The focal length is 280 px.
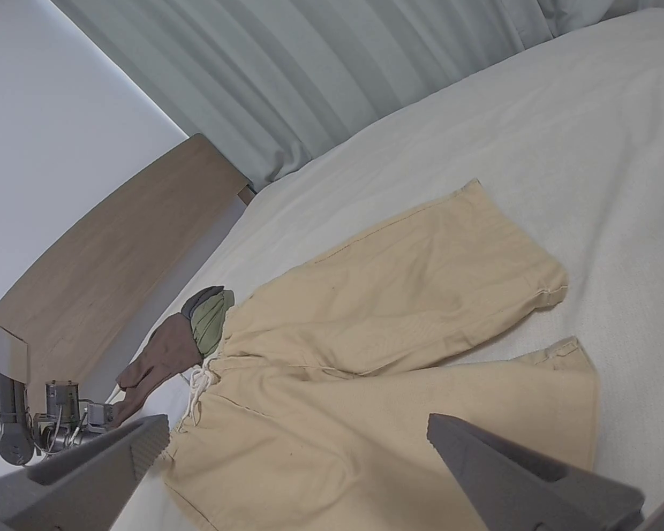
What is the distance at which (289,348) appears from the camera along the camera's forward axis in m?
0.31

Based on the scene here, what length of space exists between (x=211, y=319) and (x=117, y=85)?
1446 millimetres

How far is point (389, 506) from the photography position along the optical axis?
150mm

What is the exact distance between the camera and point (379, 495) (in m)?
0.16

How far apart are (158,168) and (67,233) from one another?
50.1 cm

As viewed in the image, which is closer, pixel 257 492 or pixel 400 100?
pixel 257 492

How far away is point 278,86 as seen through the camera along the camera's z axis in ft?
3.54

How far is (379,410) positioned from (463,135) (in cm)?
52.9

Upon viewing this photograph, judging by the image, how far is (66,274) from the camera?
0.70 m

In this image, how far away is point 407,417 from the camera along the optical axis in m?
0.18

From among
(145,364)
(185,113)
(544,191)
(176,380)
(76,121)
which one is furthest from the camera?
(185,113)

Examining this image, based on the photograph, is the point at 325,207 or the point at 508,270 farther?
the point at 325,207

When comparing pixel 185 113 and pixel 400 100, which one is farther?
pixel 185 113

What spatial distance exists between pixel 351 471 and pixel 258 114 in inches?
54.17

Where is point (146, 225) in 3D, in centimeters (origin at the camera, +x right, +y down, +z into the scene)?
(-75.2, -17.2, 98.4)

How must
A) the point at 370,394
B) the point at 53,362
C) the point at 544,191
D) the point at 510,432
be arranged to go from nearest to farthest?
the point at 510,432 < the point at 370,394 < the point at 544,191 < the point at 53,362

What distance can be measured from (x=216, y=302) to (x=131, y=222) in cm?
70.4

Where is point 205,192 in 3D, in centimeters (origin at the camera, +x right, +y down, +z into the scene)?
(-60.3, -36.1, 124.2)

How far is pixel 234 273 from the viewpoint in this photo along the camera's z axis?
2.346 feet

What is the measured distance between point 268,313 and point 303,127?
106.6 cm

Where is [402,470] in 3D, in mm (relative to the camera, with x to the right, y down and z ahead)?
(52, 139, 162)

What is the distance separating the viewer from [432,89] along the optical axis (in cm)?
93.8

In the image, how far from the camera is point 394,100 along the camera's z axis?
100.3 centimetres
